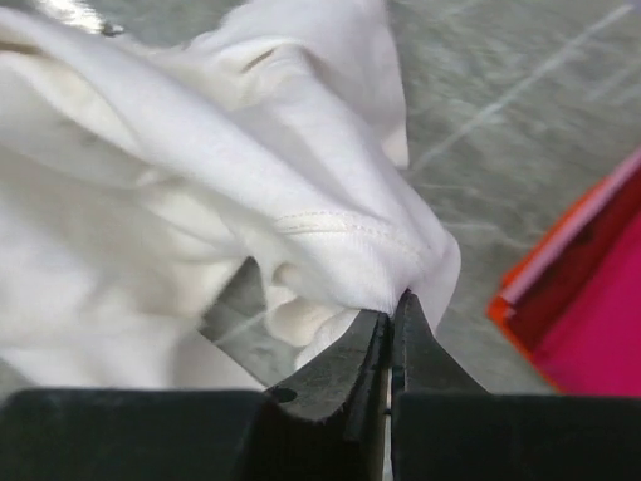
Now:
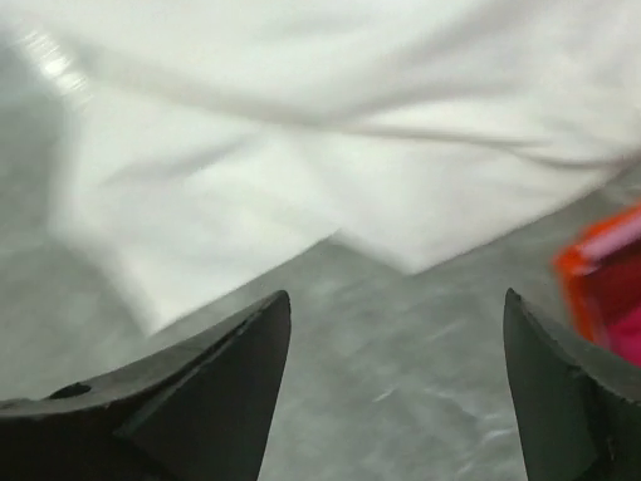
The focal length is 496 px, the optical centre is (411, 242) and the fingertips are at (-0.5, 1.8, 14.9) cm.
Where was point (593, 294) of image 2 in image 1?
[517, 330]
